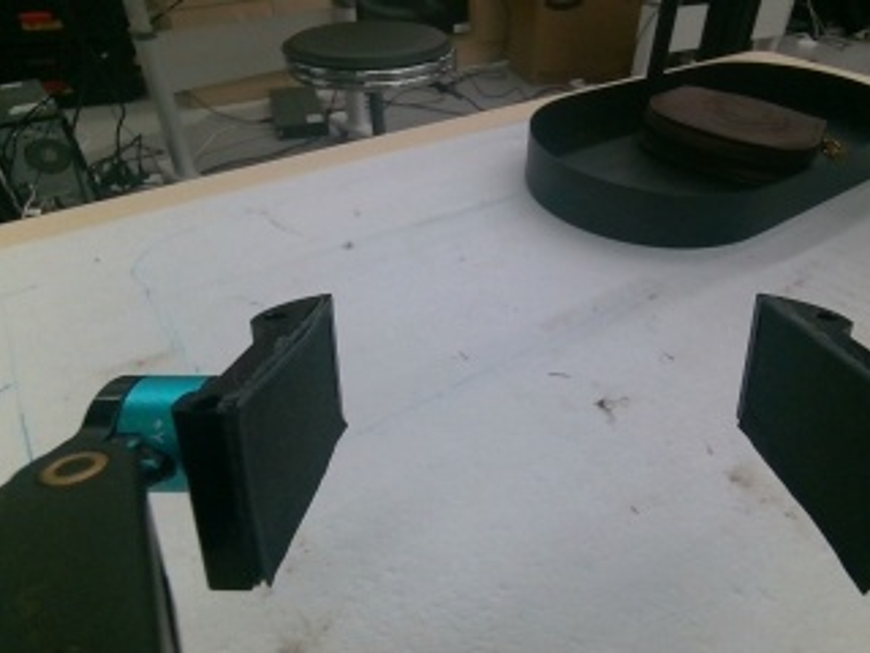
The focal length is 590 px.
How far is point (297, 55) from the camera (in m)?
1.016
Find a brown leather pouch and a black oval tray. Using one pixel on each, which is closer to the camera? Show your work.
Brown leather pouch: pixel (740, 140), depth ≈ 34.6 cm
Black oval tray: pixel (615, 191), depth ≈ 29.5 cm
Compare the depths: 29.5 < 34.6
Closer: black oval tray
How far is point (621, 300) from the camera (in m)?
0.268
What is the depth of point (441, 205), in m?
0.335
